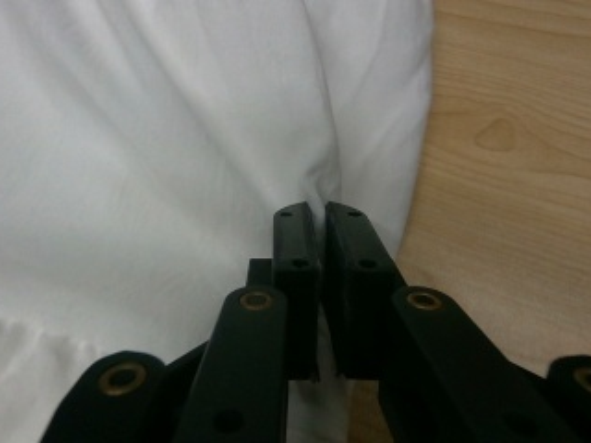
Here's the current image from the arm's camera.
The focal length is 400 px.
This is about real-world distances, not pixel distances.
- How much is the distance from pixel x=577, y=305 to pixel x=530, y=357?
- 0.8 inches
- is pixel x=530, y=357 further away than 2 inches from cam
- yes
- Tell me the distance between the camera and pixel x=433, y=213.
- 4.7 inches
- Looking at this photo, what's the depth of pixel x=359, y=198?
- 4.0 inches
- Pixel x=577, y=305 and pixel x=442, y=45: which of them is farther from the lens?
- pixel x=442, y=45
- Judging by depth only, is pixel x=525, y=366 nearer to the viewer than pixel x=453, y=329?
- no
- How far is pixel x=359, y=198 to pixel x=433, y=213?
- 1.2 inches
